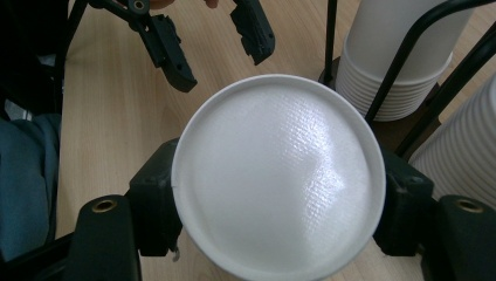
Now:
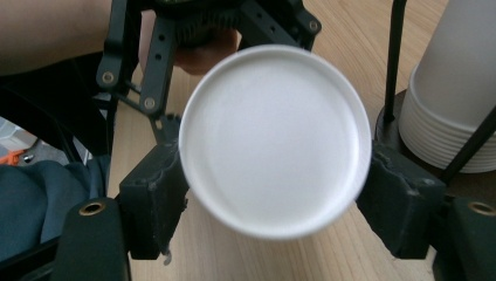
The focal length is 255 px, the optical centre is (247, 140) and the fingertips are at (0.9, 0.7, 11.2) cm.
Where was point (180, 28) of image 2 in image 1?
out of view
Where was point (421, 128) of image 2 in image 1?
[350, 83]
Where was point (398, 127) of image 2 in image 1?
[334, 84]
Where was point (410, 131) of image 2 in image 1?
[343, 87]
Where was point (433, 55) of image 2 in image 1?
[360, 24]
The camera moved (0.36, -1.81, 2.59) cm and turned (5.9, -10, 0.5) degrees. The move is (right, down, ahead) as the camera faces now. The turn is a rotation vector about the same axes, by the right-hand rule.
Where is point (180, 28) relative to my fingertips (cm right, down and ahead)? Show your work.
Same point in image 1: out of view, so can't triangulate
Depth by eye ≈ 13.5 cm
Right of the camera = (x - centre x) · depth / focal length = (180 - 247) · 13.5 / 255 = -3.5 cm
Down from the camera = (y - centre y) · depth / focal length = (28 - 140) · 13.5 / 255 = -5.9 cm
From the fingertips = (right, down, depth) - fingertips = (-3.5, -5.9, 13.5) - (0.9, 0.7, 11.2) = (-4.4, -6.6, 2.3) cm
Between the fingers? no
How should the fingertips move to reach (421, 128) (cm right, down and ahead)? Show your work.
Same point in image 1: (350, 83)
Lens distortion: small
Without the rotation = (350, 83) rotated by (-5.9, 10, -0.5) degrees = (403, 105)
Shift in y = 105 - 128 = -23 px
Pixels from centre = 105 - 140 = -35 px
Depth = (focal length · move down - pixels from centre · move ahead) / shift = (255 · (-1.81) - (-35) · 2.59) / (-23) = (-461.55 - (-90.65)) / (-23) = -370.9 / (-23) = 16.1 cm
Right of the camera = (x - centre x) · depth / focal length = (421 - 247) · 16.1 / 255 = 11.0 cm
Down from the camera = (y - centre y) · depth / focal length = (128 - 140) · 16.1 / 255 = -0.8 cm
From the fingertips = (right, down, depth) - fingertips = (11.0, -0.8, 16.1) - (0.9, 0.7, 11.2) = (10.1, -1.5, 4.9) cm
Between the fingers? no
